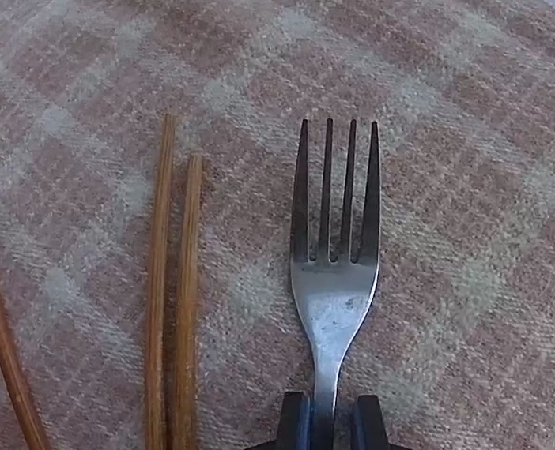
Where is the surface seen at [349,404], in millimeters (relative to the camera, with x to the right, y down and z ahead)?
(19, 48, 122)

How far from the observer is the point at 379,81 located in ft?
0.481

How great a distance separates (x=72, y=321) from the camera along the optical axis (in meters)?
0.139

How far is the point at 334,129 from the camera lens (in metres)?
0.144

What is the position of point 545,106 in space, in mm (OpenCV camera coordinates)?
(85, -41, 137)

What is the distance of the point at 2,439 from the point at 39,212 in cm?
7.7

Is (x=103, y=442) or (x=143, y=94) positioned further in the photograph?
(x=143, y=94)

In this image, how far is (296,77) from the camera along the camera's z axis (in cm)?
15.0

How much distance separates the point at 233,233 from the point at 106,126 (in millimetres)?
60

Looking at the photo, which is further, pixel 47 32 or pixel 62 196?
pixel 47 32

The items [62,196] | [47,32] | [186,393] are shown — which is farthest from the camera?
[47,32]

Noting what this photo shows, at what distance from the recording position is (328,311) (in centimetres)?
12.7

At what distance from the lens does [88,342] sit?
13.7 cm

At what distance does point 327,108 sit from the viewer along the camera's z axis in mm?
146

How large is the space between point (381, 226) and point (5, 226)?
126mm

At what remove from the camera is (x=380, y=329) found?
12.6 cm

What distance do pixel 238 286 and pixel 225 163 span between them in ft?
0.123

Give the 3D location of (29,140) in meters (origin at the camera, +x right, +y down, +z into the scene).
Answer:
(-0.091, -0.033, 0.160)

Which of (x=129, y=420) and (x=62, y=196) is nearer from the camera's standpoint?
(x=129, y=420)

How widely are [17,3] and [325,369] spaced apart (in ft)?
0.667

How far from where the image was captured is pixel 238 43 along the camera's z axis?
156mm

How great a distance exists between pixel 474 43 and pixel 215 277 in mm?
113

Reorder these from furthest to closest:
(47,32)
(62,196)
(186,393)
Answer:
(47,32), (62,196), (186,393)
